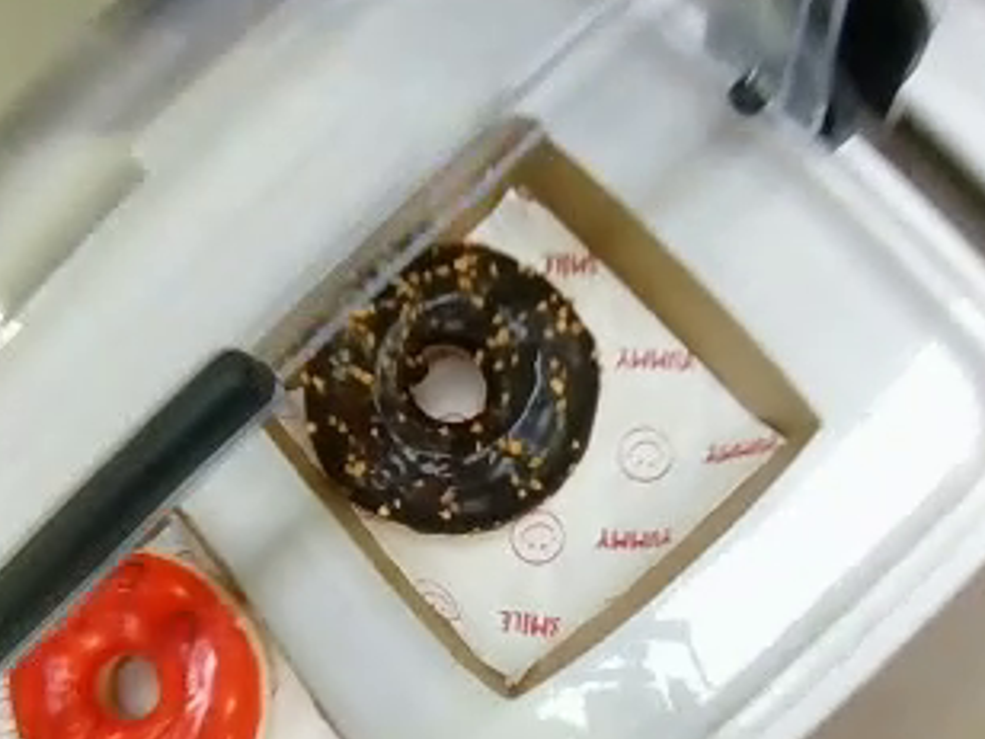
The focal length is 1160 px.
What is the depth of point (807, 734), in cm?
37.1
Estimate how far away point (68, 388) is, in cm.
38.8
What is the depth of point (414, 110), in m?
0.38
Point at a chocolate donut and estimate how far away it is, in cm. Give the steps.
Position in the image: (417, 468)
Opposite edges: (354, 502), (560, 296)
Size in pixels = √((560 - 354)² + (502 - 296)²) = 291 px
Physical size ≈ 9.4 cm
Depth = focal length × physical size / size in pixels = 1160 × 9.4 / 291 = 37.5 cm
